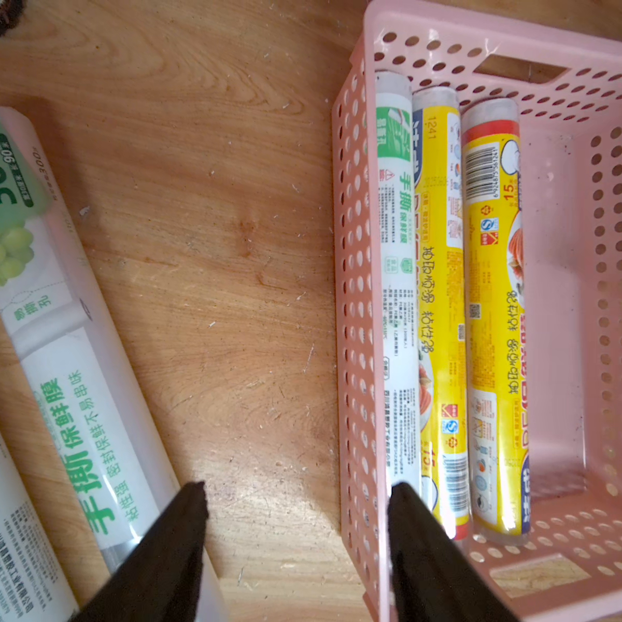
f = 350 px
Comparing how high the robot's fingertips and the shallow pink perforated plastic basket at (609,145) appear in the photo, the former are lower.
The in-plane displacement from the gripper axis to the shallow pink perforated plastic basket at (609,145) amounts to 26.9 centimetres to the right and 6.6 centimetres up.
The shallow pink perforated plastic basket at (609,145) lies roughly 37.6 centimetres from the fingertips.
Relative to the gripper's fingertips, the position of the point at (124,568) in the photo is lower.
